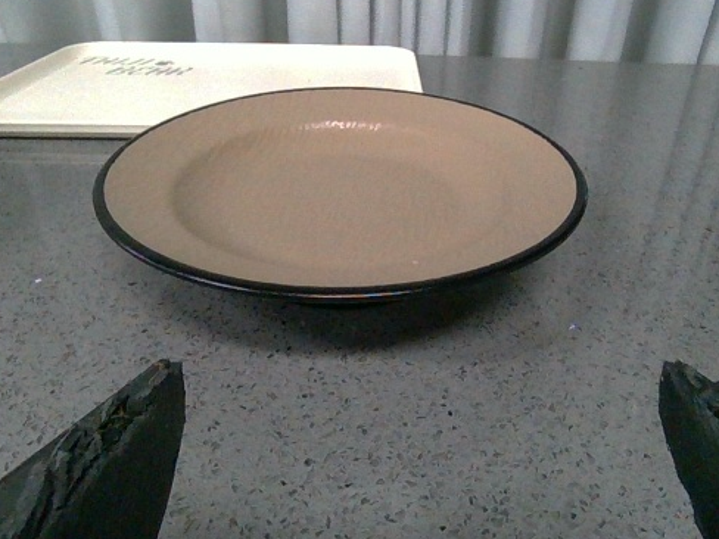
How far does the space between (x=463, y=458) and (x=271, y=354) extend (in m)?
0.09

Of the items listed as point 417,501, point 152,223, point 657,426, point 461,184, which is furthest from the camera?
point 461,184

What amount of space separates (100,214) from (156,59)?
46.5cm

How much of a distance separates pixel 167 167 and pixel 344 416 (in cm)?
15.7

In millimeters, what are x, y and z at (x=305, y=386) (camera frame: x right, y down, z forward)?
(-21, 45, 226)

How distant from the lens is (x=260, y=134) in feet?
1.11

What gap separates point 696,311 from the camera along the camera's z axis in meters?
0.27

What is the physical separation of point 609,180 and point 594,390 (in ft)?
0.69

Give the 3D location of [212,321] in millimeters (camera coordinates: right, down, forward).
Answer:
(-64, 23, 259)

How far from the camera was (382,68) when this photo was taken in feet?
2.00

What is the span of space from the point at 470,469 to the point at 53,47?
74.2 centimetres

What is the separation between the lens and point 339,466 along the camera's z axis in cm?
19.5

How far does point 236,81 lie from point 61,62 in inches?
7.89

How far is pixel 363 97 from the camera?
36.3 centimetres

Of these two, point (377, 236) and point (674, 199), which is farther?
point (674, 199)

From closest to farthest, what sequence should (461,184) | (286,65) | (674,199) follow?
(461,184) < (674,199) < (286,65)

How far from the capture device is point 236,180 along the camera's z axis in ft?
1.04

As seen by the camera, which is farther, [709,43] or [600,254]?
[709,43]

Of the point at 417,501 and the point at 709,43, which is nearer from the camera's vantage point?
the point at 417,501

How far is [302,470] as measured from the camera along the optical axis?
19.4 centimetres

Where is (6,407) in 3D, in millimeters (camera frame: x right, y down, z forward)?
(-130, 51, 216)

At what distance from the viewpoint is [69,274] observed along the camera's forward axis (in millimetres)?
289

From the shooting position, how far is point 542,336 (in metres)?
0.25
